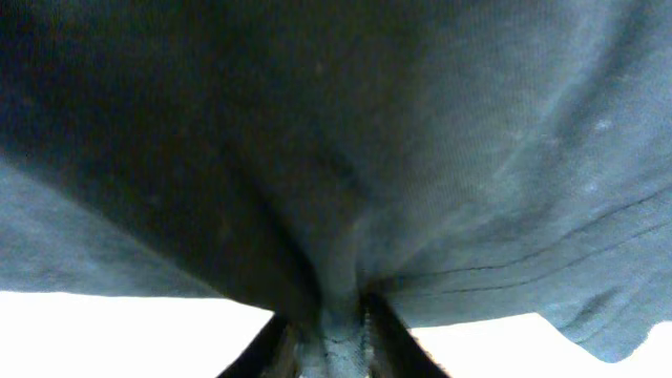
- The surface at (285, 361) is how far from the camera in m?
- 0.067 meters
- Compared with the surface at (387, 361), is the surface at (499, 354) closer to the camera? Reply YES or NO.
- NO
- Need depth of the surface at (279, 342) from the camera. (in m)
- 0.065 meters
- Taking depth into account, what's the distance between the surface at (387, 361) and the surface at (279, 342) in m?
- 0.021 meters
